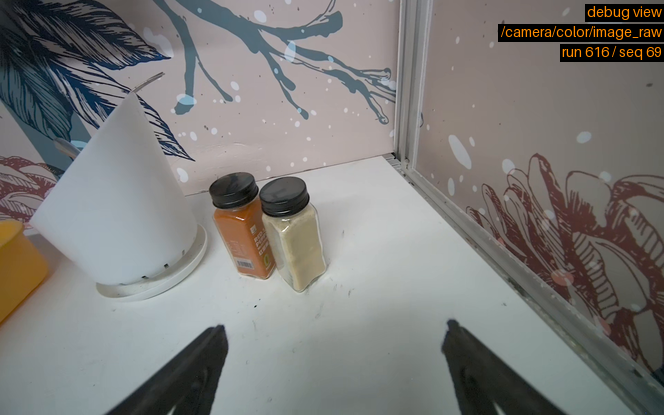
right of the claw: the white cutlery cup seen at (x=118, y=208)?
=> Nope
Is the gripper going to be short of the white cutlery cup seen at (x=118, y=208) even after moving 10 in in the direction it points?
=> Nope
